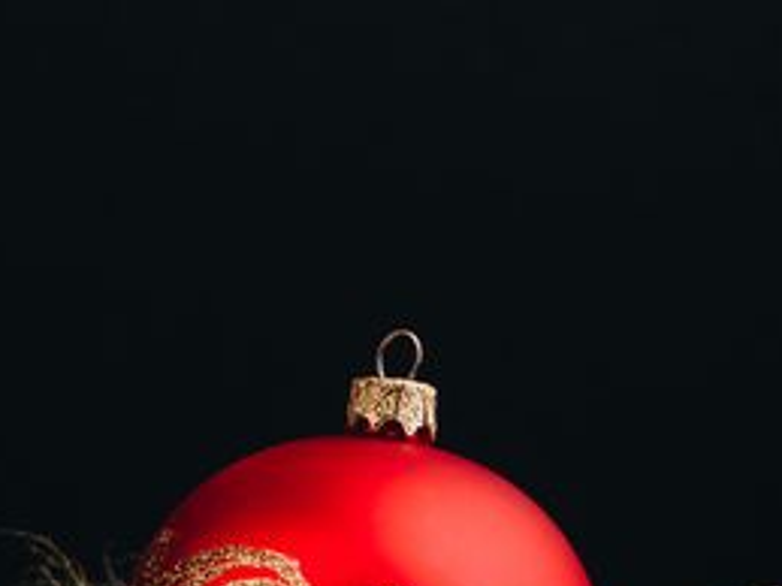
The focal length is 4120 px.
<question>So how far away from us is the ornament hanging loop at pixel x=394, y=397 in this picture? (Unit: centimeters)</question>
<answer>64.6</answer>
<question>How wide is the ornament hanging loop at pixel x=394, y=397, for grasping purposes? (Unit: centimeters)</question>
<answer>1.3</answer>
